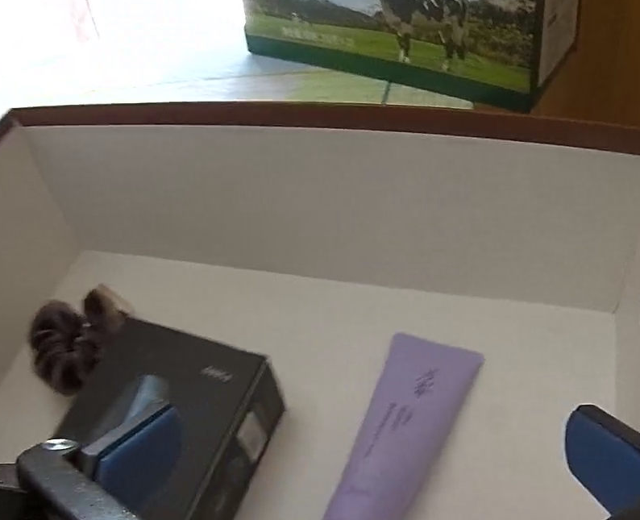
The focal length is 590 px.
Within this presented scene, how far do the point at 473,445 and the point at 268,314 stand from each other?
131 millimetres

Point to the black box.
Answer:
[183,426]

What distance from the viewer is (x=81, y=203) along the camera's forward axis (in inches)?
13.68

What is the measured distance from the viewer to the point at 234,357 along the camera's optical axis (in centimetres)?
25.6

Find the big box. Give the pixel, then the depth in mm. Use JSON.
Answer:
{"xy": [344, 127], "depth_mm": 251}

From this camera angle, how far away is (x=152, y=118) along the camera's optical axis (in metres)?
0.280

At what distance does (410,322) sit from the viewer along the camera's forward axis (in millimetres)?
307

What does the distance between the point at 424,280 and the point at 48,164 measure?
22.5 cm

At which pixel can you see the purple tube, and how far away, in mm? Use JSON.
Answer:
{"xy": [402, 438], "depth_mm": 243}

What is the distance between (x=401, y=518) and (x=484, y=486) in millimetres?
44

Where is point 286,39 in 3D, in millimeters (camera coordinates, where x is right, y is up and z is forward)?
(-31, 190, 499)

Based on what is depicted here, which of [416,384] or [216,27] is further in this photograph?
[216,27]

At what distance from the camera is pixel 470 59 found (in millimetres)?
406

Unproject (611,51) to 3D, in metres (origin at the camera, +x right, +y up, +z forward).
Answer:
(0.301, 0.221, 0.553)

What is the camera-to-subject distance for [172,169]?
30.0cm

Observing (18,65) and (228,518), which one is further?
(18,65)

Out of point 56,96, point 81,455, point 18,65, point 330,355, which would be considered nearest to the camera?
point 81,455

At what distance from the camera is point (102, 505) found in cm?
7.3

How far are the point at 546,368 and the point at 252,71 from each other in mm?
367

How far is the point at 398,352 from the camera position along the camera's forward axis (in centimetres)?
29.1
